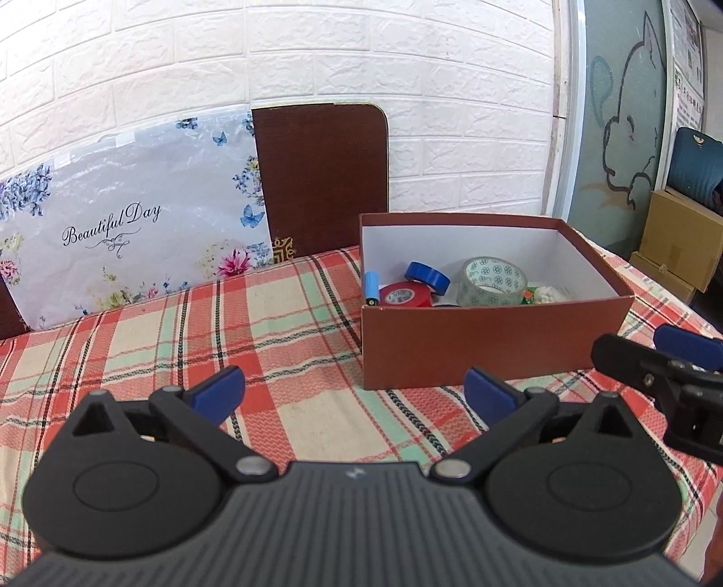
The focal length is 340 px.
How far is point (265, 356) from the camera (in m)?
0.346
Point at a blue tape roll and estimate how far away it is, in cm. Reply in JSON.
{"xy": [418, 272], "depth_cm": 39.0}
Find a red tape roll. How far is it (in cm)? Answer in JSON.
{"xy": [405, 294], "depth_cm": 38.5}
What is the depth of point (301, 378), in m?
0.320
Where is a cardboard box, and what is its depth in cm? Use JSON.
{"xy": [410, 347], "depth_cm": 27.3}
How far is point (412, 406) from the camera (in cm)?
29.1
